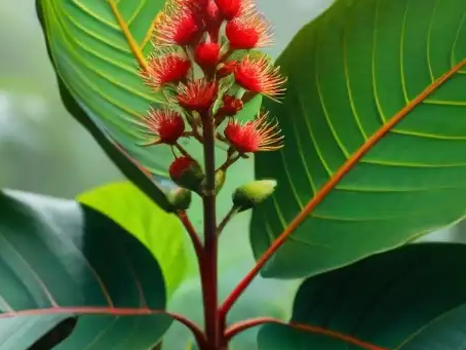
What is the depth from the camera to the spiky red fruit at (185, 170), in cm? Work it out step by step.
Edges: (168, 170), (201, 170)
Physical size across the line of sight ~ 2.1 cm
Size in pixels = 201 - 168 = 33 px
Focal length ~ 650 px
Depth = focal length * physical size / size in pixels = 650 * 2.1 / 33 = 41.4 cm
